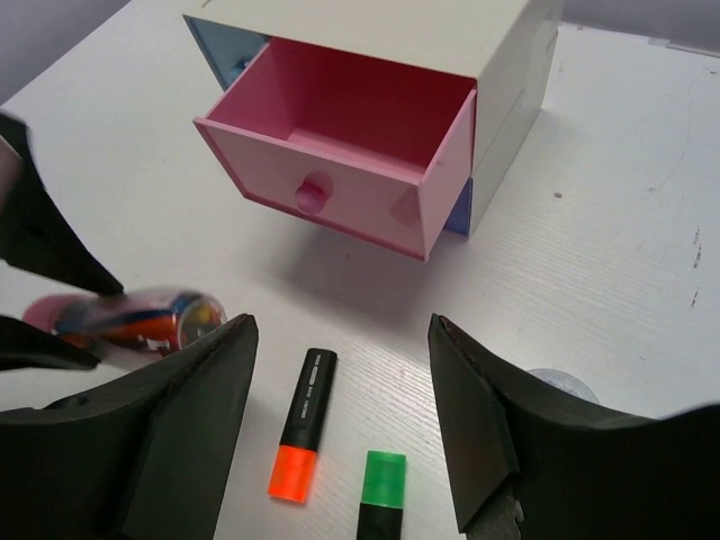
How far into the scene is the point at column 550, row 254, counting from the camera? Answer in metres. Around 0.349 metres.
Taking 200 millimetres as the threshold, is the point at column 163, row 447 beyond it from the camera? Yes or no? no
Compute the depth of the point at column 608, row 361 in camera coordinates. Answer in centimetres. 30.3 centimetres, roughly.
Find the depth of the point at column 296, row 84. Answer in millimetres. I'd say 327 millimetres.
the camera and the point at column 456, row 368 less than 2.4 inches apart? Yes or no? no
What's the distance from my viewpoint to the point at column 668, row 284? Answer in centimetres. Close to 32.1 centimetres.
